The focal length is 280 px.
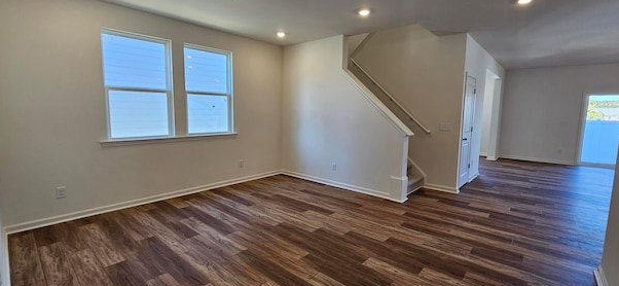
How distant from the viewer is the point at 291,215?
138 inches

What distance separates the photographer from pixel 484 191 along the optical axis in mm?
4746

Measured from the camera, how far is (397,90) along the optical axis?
16.6 ft

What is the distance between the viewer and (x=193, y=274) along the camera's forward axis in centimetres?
222

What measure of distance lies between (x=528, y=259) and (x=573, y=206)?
93.4 inches

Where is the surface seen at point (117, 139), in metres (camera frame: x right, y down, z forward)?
(-2.38, -0.04, 3.49)

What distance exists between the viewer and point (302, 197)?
4239mm

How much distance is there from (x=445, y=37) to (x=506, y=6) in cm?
125

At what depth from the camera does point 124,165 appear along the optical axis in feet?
11.8

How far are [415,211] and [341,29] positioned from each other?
277 centimetres

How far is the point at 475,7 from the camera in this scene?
324 cm

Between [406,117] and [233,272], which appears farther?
[406,117]

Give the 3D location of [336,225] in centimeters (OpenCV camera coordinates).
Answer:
(30, 94, 321)

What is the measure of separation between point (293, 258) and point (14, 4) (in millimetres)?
3595

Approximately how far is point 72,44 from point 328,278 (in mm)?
3567

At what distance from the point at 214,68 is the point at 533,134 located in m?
8.36

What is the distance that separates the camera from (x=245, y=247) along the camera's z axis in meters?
2.67

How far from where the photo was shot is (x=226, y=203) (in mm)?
3887

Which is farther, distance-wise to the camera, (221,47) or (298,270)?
(221,47)

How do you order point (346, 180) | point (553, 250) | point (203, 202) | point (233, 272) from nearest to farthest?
point (233, 272)
point (553, 250)
point (203, 202)
point (346, 180)

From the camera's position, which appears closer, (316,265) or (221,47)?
(316,265)

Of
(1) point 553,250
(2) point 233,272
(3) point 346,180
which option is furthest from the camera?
(3) point 346,180

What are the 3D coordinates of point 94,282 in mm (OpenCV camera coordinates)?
(-1603, 1036, 2081)
